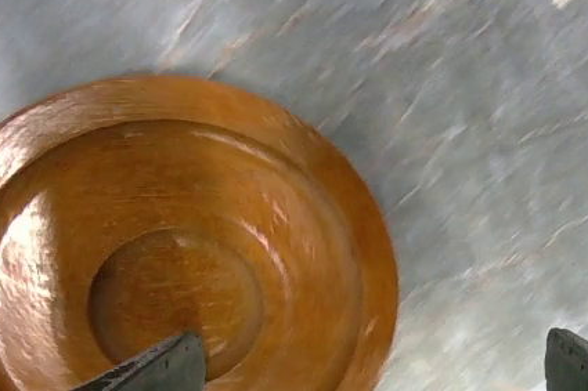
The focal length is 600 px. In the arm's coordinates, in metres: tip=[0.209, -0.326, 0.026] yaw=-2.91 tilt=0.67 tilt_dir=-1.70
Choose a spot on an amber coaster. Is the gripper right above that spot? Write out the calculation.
Amber coaster: at (154, 213)
Going straight down, the gripper lands at: (361, 334)
Offset right in the image: about -0.048 m
Offset up in the image: about 0.035 m
Image right, in the arm's axes = (cos(yaw), sin(yaw)) = (cos(-2.91), sin(-2.91)) = (-0.973, -0.230)
Image up, in the arm's axes = (-sin(yaw), cos(yaw)) = (0.230, -0.973)
Move = offset right * image right + offset up * image up = -0.048 * (-0.973, -0.230) + 0.035 * (0.230, -0.973) = (0.055, -0.023) m
Target = tip + move = (0.209, -0.326) + (0.055, -0.023) = (0.264, -0.349) m
Length of the move = sqrt(0.055^2 + (-0.023)^2) = 0.060 m
Lined up (within 0.02 m)? 0.060 >= 0.02, so no
